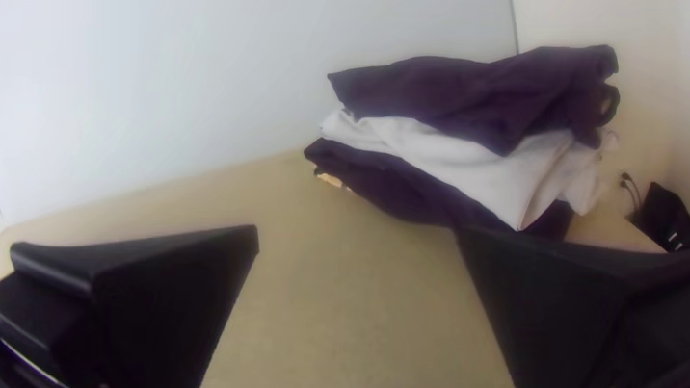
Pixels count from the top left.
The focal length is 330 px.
Q: Which object lies further away from the lens, the point at (340, 315) or the point at (377, 138)?
A: The point at (377, 138), it's more distant.
Q: The point at (263, 11) — depth (inches)? No need to be exact.
A: The point at (263, 11) sits about 23 in away.
Q: How far does the camera sit from the table at (333, 315) (inches)? No need to be exact.
A: Somewhere near 10 in.
Q: Where along the depth axis is the point at (264, 246), counting from the camera (inches)? No need to be exact.
A: I'd say 13 in.
